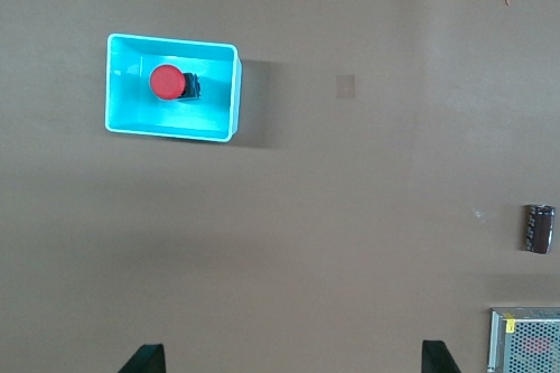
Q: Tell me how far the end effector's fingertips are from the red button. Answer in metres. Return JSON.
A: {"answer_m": 0.393}
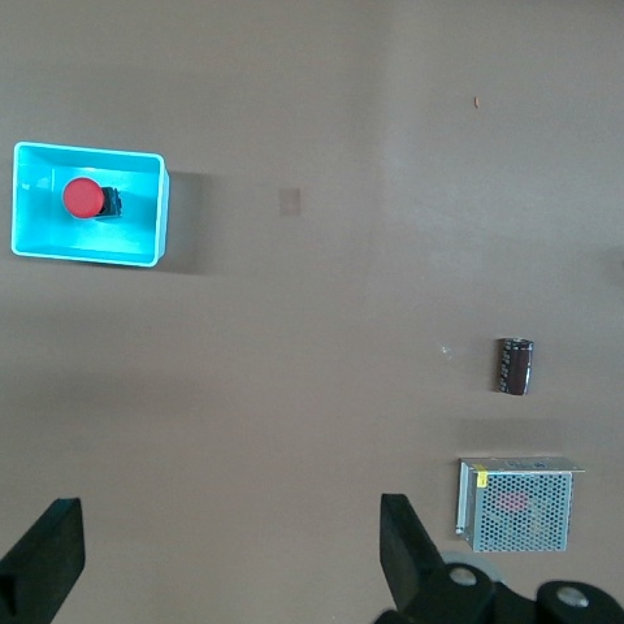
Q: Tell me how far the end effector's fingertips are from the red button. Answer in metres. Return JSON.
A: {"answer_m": 0.394}
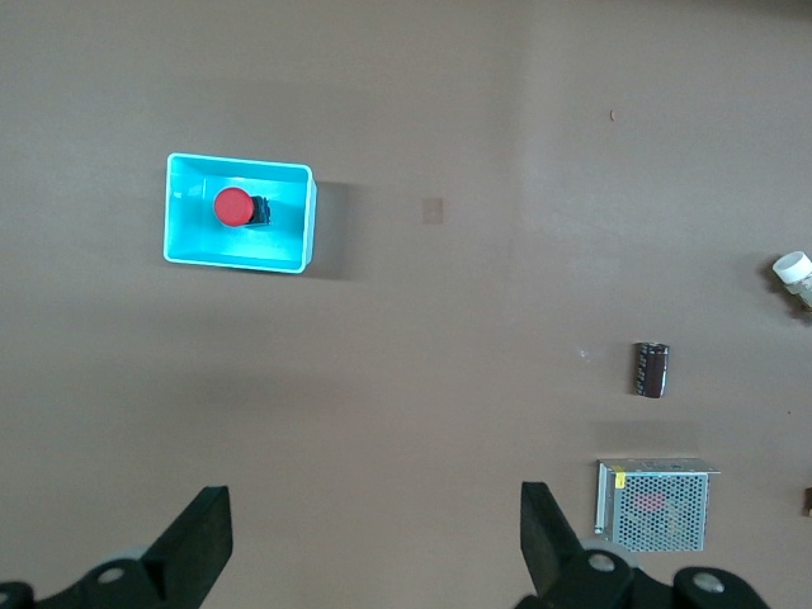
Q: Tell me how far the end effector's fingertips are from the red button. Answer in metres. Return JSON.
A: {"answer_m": 0.394}
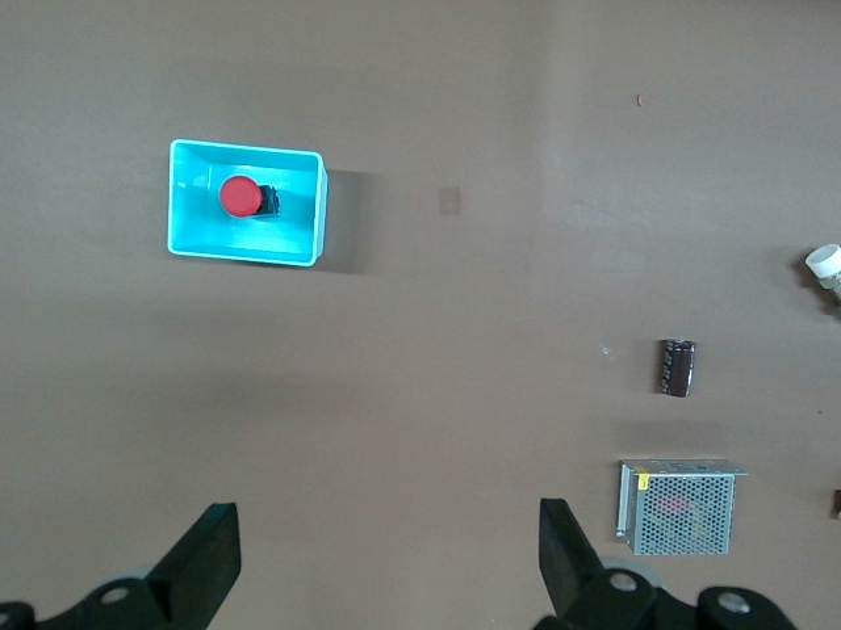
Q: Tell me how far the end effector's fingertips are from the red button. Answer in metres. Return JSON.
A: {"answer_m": 0.392}
